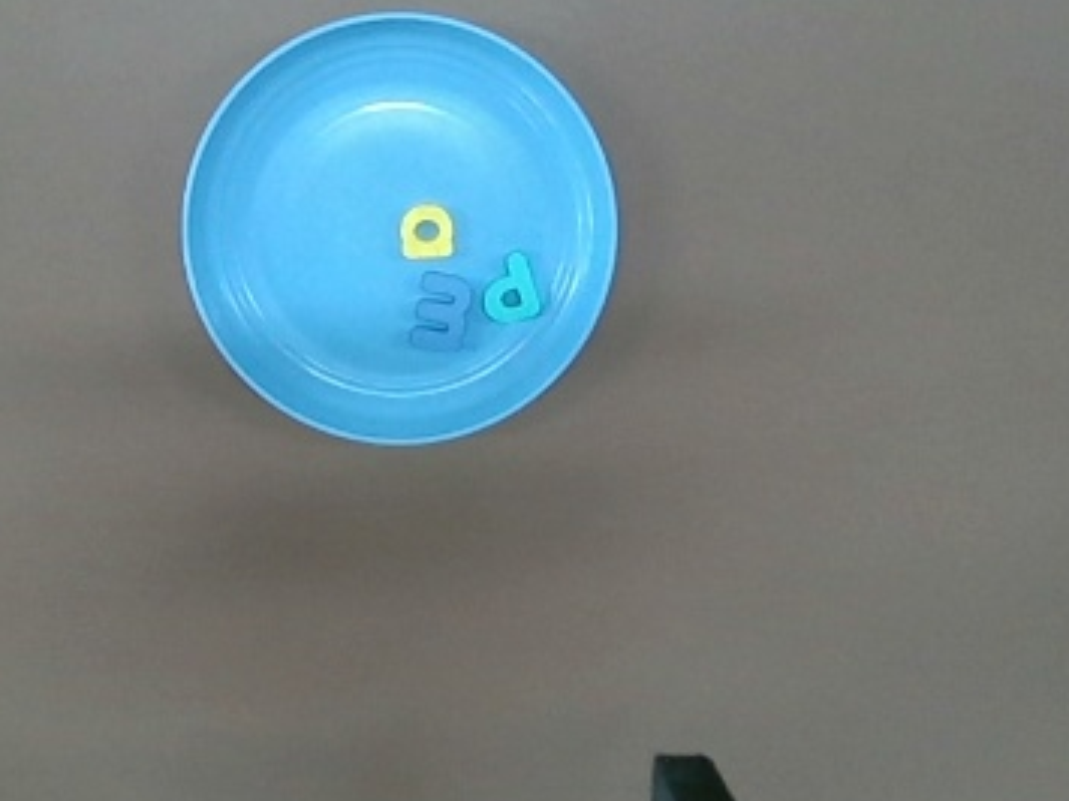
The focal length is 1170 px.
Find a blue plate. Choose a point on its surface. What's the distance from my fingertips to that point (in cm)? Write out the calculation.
Where the fingertips would meet: pixel (312, 782), depth ≈ 16.4 cm
Blue plate: pixel (398, 206), depth ≈ 54.7 cm
Forward = object depth - fingertip depth = 54.7 - 16.4 = 38.3 cm
Right of the fingertips ≈ 1.6 cm
Down from the fingertips ≈ -12.5 cm
Total distance = √(forward² + right² + down²) = √(38.3² + 1.6² + (-12.5)²) = 40.3 cm
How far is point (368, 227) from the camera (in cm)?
54.9
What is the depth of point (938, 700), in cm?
60.8
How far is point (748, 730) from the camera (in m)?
0.612
